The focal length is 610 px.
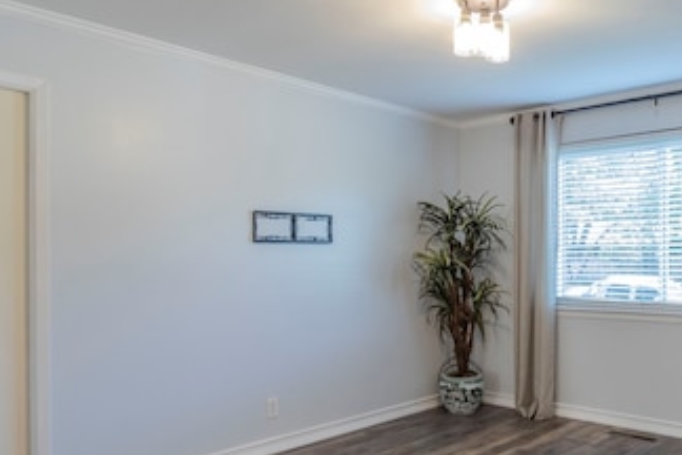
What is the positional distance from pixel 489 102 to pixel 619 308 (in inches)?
75.8

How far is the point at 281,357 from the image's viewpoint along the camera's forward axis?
169 inches

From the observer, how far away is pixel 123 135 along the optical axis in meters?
3.71

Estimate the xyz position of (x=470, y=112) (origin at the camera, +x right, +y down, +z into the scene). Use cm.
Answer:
(113, -97, 522)

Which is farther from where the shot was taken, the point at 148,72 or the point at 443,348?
the point at 443,348

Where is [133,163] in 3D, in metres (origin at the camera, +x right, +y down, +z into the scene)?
(-1.12, -0.34, 3.74)

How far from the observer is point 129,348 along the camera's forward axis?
3643mm

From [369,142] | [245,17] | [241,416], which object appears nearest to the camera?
[245,17]

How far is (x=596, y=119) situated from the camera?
4.64m

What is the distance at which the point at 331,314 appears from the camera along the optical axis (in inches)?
181

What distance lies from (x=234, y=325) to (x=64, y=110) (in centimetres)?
153

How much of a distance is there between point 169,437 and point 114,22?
2308mm

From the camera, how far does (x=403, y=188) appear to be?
5134mm

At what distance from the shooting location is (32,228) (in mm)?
3410

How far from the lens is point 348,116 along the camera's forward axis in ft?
15.7

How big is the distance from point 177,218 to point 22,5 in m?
1.26

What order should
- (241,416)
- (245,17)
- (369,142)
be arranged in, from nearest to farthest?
(245,17) → (241,416) → (369,142)

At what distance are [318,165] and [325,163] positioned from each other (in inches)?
2.5

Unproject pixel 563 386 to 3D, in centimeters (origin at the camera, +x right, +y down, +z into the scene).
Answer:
(182, 130, 472)

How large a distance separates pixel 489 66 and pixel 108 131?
226cm

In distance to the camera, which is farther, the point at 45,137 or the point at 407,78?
the point at 407,78

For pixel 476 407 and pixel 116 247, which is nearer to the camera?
pixel 116 247

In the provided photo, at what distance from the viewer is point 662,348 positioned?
4141 millimetres
